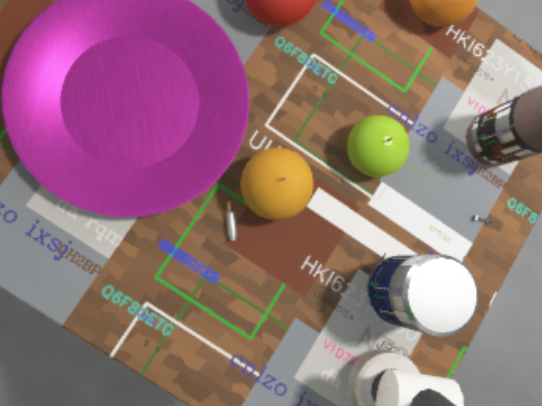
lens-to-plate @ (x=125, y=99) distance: 0.626 metres.
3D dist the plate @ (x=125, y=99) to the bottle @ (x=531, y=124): 0.403 metres.
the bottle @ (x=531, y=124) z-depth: 0.568 metres.
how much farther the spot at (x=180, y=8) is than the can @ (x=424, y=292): 0.084 metres.
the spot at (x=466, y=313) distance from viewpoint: 0.551 metres.
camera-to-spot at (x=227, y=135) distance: 0.628 metres.
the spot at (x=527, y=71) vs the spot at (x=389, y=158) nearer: The spot at (x=389, y=158).
